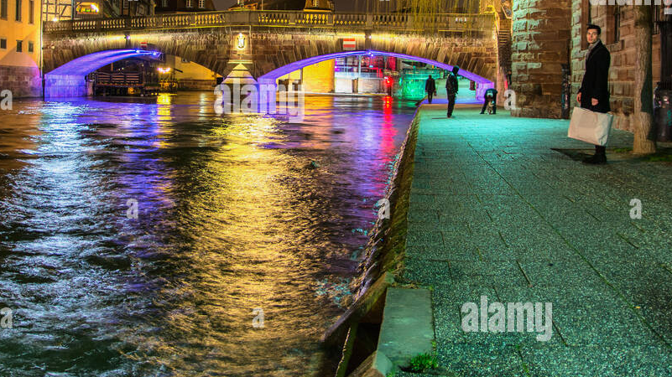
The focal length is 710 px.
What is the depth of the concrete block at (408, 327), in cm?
344.6
